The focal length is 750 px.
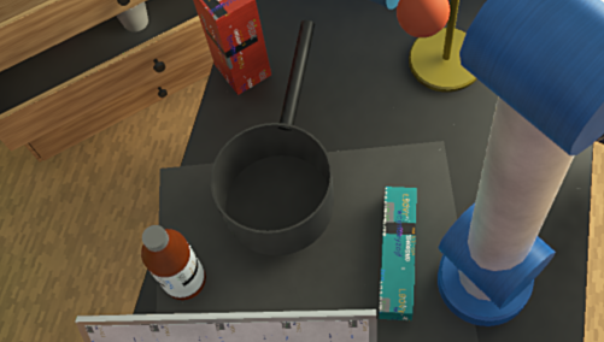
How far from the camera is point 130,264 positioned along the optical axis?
6.407 feet

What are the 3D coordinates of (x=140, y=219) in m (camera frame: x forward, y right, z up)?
(2.007, -0.424, -0.128)

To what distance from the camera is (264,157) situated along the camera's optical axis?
116.3 centimetres

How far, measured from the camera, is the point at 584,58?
1.584ft

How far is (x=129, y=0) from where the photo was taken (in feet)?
5.277

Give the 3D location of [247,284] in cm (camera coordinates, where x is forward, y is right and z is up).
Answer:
(108.2, -7.7, -16.2)

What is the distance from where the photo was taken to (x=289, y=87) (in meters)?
1.101

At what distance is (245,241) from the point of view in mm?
1077

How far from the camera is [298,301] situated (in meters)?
1.064

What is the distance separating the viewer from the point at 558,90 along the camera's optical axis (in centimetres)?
49.3

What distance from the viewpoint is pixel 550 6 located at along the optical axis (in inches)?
19.62

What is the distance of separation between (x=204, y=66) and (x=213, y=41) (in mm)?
1004

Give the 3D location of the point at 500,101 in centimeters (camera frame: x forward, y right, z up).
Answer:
(58.7, 15.7, 5.5)
